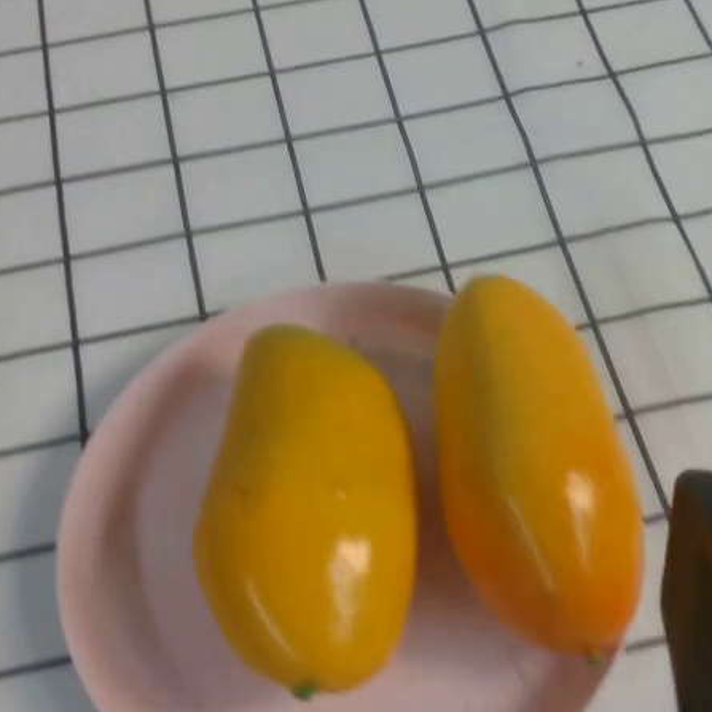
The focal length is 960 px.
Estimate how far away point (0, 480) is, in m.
0.347
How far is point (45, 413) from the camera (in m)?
0.360
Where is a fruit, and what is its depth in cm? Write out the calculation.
Position in the image: (306, 532)
Endpoints: (207, 486), (416, 543)
Span in the image = √((416 - 207)² + (543 - 486)²) = 217 px
Actual span ≈ 6.2 cm
Depth = focal length · actual span / span in the image = 960 · 6.2 / 217 = 27.4 cm
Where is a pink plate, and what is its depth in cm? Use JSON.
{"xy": [150, 652], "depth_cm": 31.1}
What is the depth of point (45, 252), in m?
0.394
